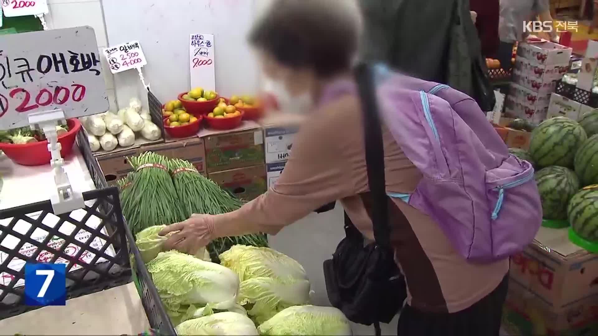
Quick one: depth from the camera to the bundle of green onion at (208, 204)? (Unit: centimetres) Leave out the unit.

196

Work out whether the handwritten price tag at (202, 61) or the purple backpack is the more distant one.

handwritten price tag

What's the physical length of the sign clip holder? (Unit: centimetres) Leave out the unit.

19

